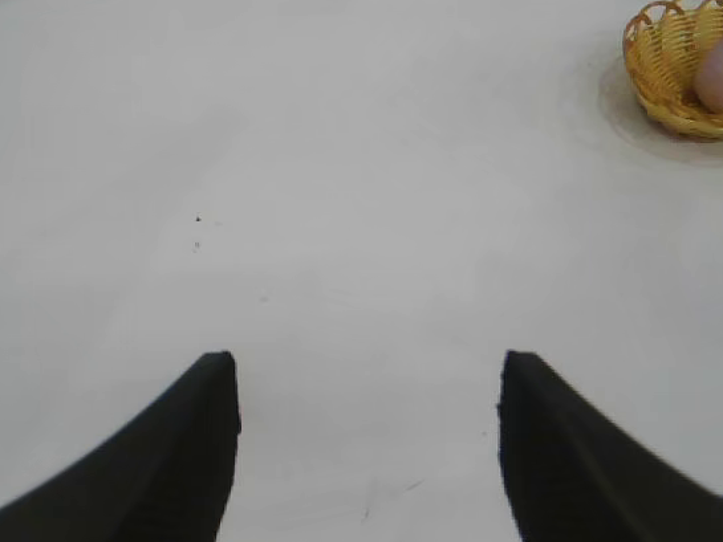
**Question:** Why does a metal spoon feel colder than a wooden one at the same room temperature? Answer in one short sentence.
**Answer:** Metal conducts heat away from your hand faster than wood does.

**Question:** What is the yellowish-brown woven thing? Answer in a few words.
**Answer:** A small wicker basket.

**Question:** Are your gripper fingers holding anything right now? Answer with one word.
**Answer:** No

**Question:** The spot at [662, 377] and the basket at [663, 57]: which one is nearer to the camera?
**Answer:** The spot at [662, 377].

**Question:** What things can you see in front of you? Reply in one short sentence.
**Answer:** I can see a woven basket with a rounded pinkish object in it on a white surface, plus the two dark fingers of my gripper.

